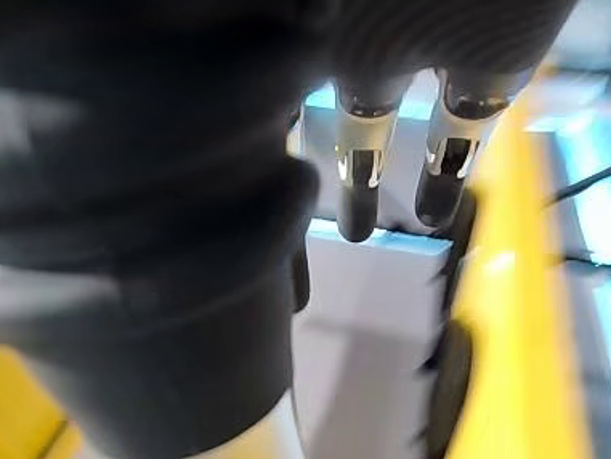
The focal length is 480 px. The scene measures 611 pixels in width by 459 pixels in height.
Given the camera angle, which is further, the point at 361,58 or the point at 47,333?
the point at 361,58

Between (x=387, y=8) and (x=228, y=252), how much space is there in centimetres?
4.1

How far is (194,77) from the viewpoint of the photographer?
4.8 centimetres

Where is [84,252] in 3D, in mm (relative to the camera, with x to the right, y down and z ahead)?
(-23, 3, 51)

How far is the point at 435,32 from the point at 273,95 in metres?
0.033

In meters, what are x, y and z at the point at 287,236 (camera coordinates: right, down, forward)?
(-0.002, 0.001, 0.059)

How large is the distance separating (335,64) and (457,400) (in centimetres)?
59.5

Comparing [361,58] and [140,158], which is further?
[361,58]

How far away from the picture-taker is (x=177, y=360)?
0.059 m

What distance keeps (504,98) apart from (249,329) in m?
0.071

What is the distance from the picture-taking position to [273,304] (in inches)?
2.47

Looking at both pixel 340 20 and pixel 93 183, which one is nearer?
pixel 93 183

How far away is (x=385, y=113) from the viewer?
17.3 centimetres

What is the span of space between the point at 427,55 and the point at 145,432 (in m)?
0.068

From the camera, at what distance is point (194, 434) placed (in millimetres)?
68

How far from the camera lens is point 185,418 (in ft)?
0.215

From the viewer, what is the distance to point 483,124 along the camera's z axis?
0.122 m

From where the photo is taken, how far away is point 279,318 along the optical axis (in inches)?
2.63

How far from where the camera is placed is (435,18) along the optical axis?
0.236 ft

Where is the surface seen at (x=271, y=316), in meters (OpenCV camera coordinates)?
(-0.004, 0.012, 0.064)
